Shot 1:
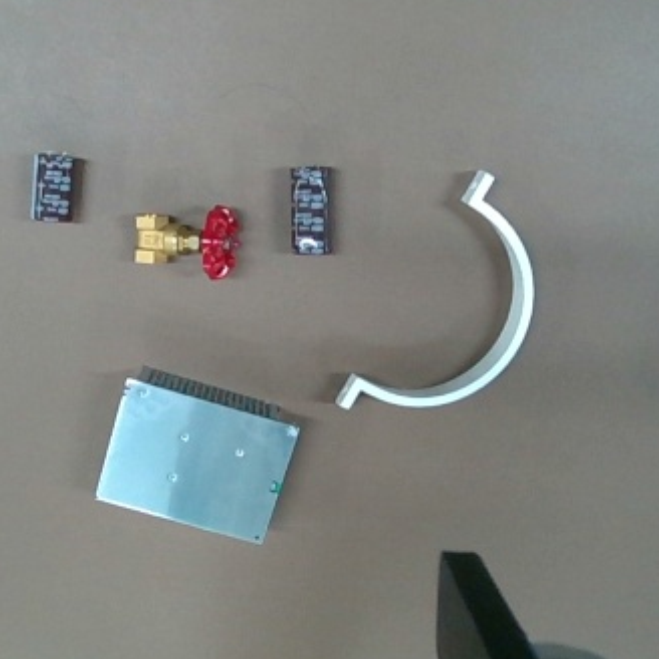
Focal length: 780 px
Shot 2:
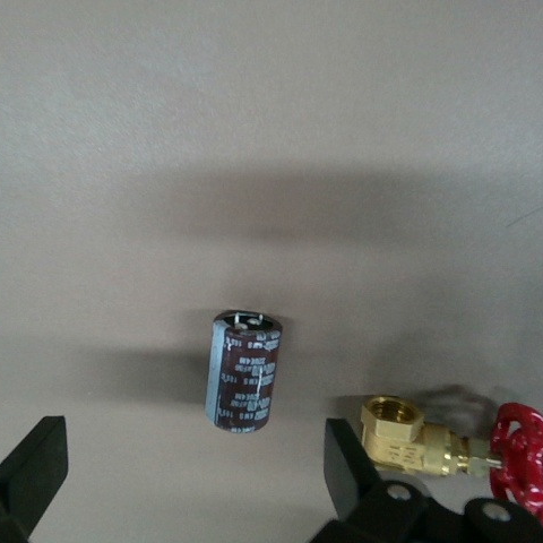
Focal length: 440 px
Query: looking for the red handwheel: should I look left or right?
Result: right
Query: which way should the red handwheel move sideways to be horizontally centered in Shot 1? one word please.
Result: right
